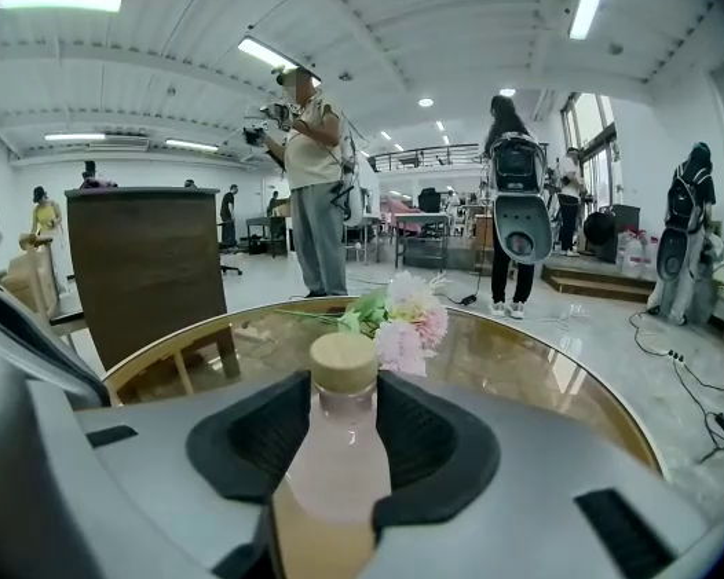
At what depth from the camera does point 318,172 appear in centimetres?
99.7

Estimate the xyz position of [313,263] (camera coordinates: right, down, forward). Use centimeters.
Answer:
(-31.6, -16.7, 131.0)

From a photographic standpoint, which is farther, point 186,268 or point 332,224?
point 332,224

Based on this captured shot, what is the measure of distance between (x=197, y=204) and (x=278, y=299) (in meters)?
1.21

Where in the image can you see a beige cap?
(344, 359)

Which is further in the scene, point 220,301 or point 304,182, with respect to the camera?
point 304,182

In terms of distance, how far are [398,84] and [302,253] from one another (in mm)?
2715

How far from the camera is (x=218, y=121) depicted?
2559mm

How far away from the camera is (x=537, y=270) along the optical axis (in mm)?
2275

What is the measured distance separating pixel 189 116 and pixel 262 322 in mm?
4439

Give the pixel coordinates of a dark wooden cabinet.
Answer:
(143, 266)

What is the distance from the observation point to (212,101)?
6.433 feet

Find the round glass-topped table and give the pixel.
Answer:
(527,367)

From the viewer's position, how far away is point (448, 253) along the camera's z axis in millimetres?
2693

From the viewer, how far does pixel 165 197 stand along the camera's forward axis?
1.322 ft

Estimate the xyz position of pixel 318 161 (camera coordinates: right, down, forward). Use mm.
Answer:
(-231, -694, 986)

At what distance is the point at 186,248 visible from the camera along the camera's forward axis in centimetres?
50.6

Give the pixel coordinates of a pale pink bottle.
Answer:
[337, 464]

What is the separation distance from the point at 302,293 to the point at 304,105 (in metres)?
1.43

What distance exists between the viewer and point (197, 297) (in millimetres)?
570
